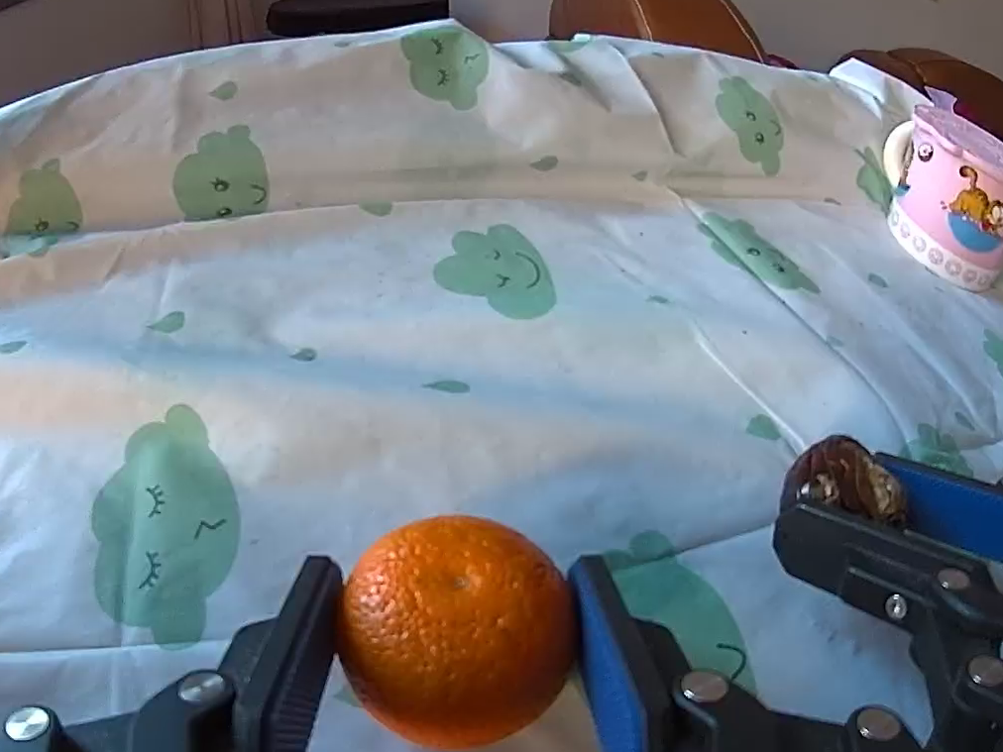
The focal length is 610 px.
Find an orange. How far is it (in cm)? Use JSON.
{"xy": [456, 618], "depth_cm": 9.7}
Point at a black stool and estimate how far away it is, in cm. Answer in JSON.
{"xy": [334, 11], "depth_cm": 151.3}
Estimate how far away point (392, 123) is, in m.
0.256
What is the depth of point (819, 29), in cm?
173.5
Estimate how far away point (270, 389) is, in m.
0.176
